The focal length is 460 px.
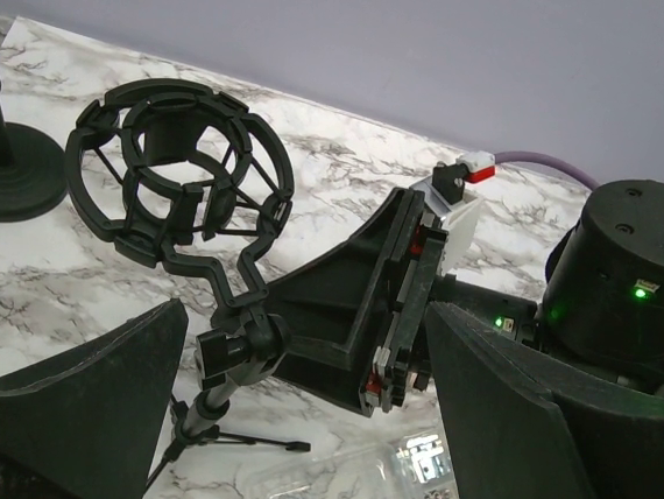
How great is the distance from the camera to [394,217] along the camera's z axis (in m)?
0.242

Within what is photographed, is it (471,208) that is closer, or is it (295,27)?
(471,208)

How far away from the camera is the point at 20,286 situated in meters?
0.391

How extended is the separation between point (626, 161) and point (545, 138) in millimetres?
181

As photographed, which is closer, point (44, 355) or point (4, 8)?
point (44, 355)

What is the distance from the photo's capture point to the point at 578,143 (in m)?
0.767

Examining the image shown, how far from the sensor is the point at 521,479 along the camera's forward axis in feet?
0.264

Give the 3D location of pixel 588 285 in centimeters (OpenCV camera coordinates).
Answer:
(10.1, 1.4, 17.8)

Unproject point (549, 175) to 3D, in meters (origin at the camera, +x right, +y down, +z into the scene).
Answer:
(0.391, -0.133, 0.823)

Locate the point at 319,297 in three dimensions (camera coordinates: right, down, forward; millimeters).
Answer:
(-6, 25, 233)

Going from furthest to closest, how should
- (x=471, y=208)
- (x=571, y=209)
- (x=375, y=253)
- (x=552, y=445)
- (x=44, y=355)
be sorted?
(x=571, y=209) → (x=44, y=355) → (x=471, y=208) → (x=375, y=253) → (x=552, y=445)

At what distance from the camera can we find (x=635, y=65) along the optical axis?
639 mm

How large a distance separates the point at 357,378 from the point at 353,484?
9.33 inches

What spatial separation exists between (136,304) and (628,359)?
38.6 centimetres

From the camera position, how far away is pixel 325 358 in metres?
0.215

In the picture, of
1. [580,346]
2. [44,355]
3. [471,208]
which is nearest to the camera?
[580,346]

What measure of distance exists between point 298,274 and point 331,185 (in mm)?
371

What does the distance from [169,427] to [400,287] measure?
0.264 metres

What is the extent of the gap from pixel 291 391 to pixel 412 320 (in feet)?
0.842

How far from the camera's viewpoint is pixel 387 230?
0.793 feet

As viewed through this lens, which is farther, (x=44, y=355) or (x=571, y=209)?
(x=571, y=209)

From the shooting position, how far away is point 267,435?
0.412 meters

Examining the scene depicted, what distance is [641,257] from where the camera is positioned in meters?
0.158
